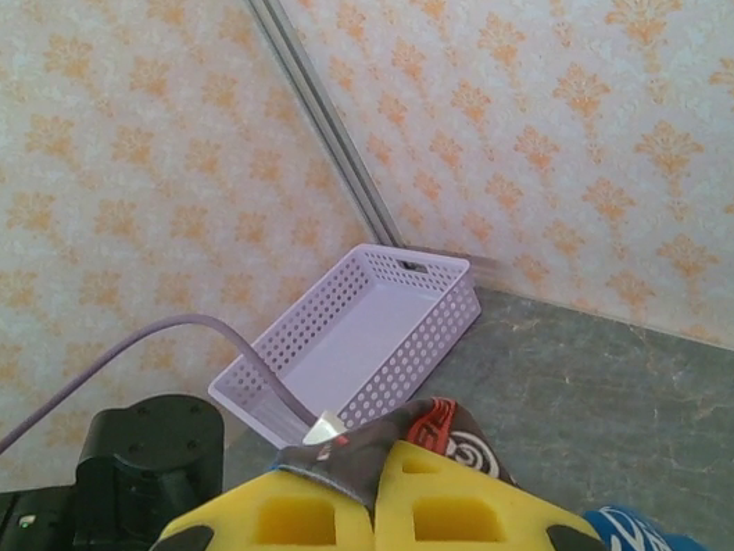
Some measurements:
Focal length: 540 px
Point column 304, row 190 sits 85.6 centimeters from the camera.
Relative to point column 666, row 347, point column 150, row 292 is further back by 16.0 centimeters.
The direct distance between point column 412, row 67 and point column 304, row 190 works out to 28.7 centimeters.
